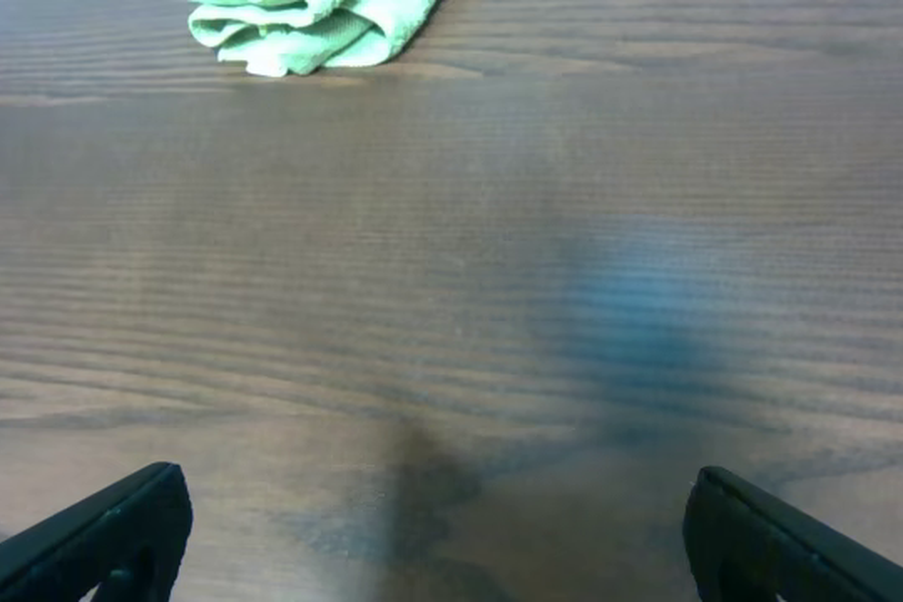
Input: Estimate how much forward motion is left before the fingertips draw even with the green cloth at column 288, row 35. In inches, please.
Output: Close to 9.7 in.
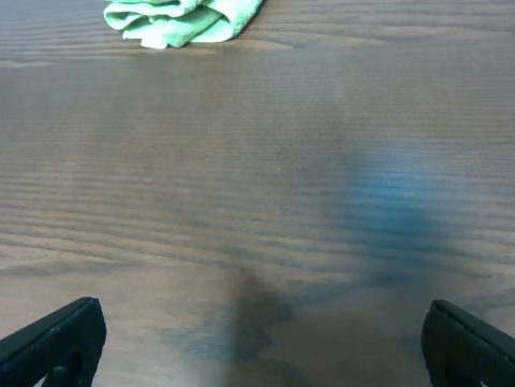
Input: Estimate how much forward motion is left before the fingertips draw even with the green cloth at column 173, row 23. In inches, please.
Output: Close to 9.7 in.
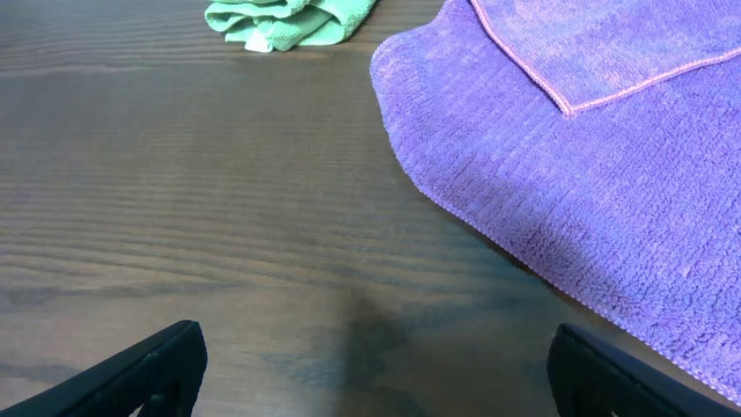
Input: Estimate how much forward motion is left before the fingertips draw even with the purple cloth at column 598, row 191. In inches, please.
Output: Close to 4.4 in.
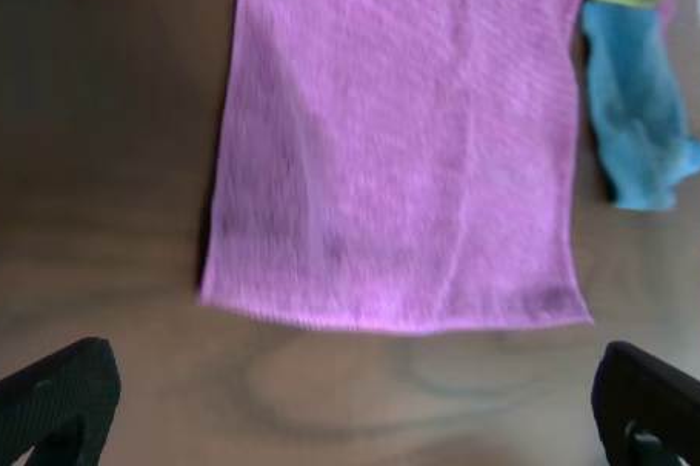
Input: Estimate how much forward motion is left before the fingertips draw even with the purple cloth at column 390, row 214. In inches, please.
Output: Close to 5.5 in.
